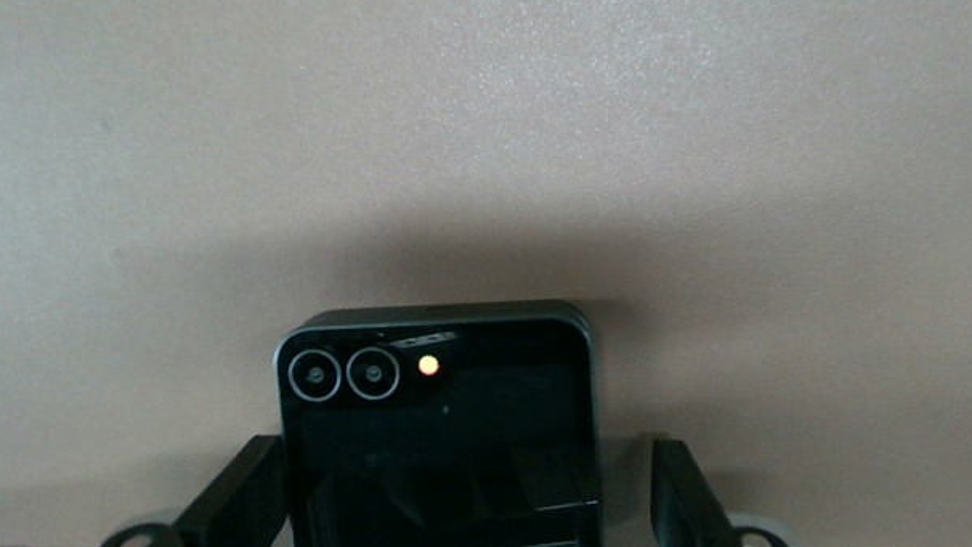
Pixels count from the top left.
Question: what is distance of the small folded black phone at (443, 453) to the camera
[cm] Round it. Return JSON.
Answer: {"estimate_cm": 14}

